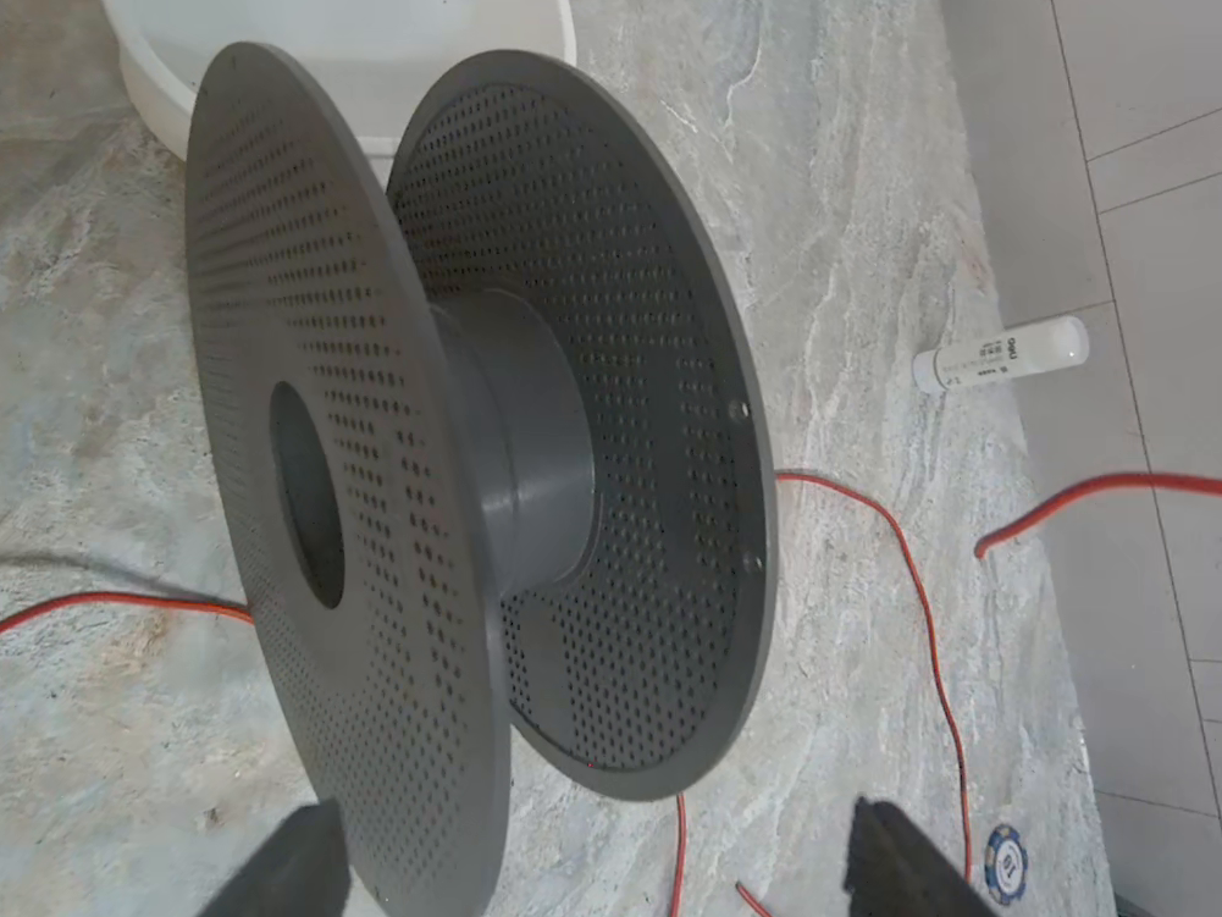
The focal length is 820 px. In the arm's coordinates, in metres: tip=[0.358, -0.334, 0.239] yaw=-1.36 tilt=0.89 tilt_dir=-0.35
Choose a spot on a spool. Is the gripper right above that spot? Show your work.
Spool: at (531, 432)
Going straight down, the gripper lands at: (218, 687)
Offset right in the picture ~ 0.038 m
Offset up in the picture ~ 0.062 m
Picture right, in the arm's axes = (cos(yaw), sin(yaw)) = (cos(-1.36), sin(-1.36)) = (0.209, -0.978)
Picture up, in the arm's axes = (-sin(yaw), cos(yaw)) = (0.978, 0.209)
Move = offset right * picture right + offset up * picture up = 0.038 * (0.209, -0.978) + 0.062 * (0.978, 0.209) = (0.069, -0.024) m
Goal = tip + move = (0.358, -0.334) + (0.069, -0.024) = (0.427, -0.358) m
Distance to move = sqrt(0.069**2 + (-0.024)**2) = 0.073 m
Lined up (within 0.02 m)? 0.073 >= 0.02, so no
